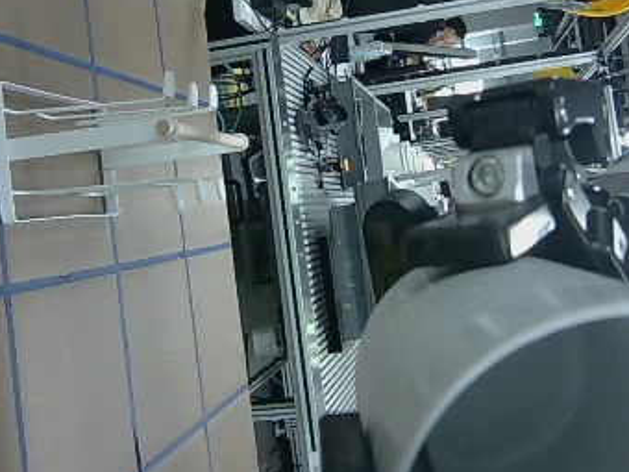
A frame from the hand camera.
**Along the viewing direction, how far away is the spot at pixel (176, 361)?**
114.5 cm

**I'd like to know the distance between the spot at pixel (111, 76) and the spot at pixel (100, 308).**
27.8 cm

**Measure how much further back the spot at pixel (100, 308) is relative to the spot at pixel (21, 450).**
17.3 cm

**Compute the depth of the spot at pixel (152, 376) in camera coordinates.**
106.5 cm

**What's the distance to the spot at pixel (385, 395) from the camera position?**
15.5 cm

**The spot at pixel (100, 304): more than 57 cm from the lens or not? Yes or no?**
yes

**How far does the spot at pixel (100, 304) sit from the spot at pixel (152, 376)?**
15.8 cm

